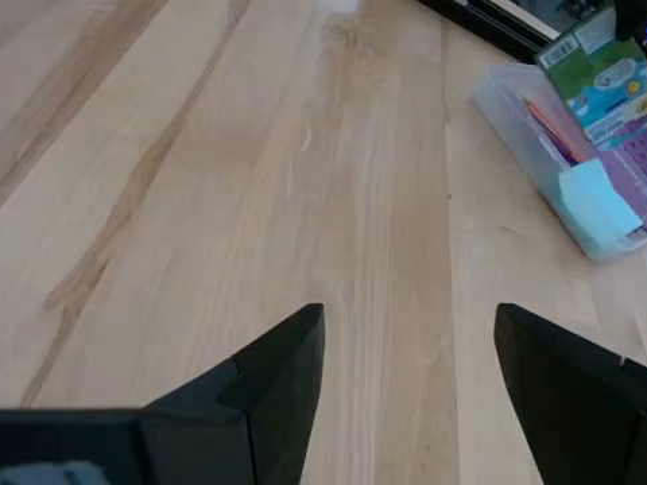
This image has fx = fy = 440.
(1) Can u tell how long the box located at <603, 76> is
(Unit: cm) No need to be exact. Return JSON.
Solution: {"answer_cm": 11}
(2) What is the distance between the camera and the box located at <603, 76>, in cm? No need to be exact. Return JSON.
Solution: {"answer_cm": 38}
